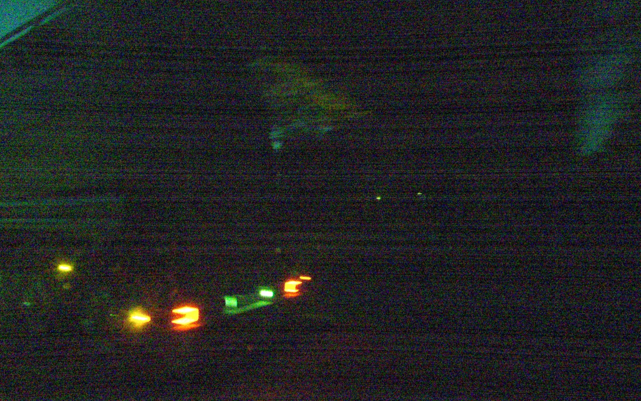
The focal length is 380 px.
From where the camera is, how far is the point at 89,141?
12.1ft

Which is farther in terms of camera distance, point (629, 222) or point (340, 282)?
point (629, 222)

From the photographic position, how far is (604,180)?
14.8 meters

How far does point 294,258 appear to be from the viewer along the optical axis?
394cm

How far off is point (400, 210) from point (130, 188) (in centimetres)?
861

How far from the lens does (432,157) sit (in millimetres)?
27506

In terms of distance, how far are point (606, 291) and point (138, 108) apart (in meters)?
8.60

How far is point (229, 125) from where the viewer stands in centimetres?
351

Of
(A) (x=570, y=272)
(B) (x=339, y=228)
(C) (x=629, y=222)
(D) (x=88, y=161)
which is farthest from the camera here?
(B) (x=339, y=228)

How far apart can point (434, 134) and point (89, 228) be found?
13.3 meters

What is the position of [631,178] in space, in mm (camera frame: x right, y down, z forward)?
(11648, -797, 14742)

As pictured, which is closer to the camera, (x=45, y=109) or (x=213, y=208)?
(x=213, y=208)

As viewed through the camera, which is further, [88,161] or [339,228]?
[339,228]

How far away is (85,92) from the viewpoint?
3688mm

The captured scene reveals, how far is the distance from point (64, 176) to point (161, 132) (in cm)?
154

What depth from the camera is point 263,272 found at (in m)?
3.50

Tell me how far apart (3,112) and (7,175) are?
769 mm

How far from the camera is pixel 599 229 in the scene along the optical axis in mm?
10695

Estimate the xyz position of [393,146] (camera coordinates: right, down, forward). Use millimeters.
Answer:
(2161, -1535, 11503)

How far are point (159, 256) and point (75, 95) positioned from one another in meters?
1.87

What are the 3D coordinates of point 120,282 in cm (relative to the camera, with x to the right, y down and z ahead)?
(-178, 70, 329)

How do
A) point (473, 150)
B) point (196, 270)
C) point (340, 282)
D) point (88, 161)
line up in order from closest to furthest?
point (196, 270)
point (88, 161)
point (340, 282)
point (473, 150)

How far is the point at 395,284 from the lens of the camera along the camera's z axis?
882 centimetres
